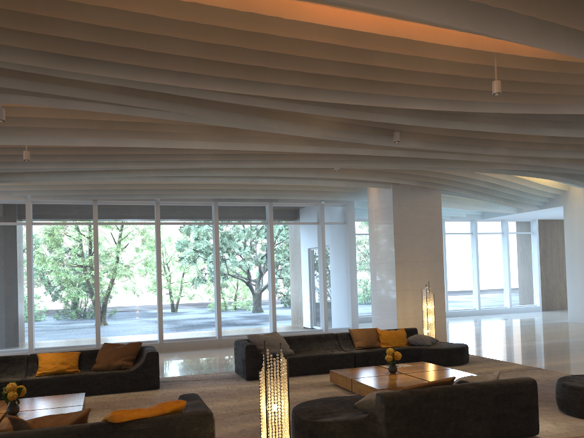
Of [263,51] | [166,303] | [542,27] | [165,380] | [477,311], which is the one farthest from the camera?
[477,311]

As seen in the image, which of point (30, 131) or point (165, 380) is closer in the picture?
point (30, 131)

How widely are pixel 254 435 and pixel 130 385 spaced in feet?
10.5

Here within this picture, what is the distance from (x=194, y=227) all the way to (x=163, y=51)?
29.1 ft

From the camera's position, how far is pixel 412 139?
8424 mm

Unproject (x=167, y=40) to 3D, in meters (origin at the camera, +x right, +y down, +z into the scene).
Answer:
(-1.10, -1.58, 5.18)

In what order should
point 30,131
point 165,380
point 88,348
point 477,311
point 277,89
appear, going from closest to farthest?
point 277,89 < point 30,131 < point 165,380 < point 88,348 < point 477,311

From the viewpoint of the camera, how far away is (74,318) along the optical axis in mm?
12716

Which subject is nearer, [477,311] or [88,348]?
[88,348]

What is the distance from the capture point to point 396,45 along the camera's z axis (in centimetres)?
576

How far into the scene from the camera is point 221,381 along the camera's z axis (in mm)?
8853

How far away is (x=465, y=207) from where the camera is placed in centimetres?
1722

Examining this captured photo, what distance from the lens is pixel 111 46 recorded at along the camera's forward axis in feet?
16.8

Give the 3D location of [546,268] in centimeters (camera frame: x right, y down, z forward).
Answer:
(974, 189, 2142)

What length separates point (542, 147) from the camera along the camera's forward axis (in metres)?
9.27

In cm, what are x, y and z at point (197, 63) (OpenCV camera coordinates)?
(-89, -145, 546)

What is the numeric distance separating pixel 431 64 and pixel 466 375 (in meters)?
4.11

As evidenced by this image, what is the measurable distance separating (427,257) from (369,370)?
16.5 ft

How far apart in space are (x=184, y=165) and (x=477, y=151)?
15.4ft

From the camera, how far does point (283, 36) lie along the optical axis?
5285 mm

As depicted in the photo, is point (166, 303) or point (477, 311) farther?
point (477, 311)

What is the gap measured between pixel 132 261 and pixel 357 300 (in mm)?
5728

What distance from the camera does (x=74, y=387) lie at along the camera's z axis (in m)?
7.99
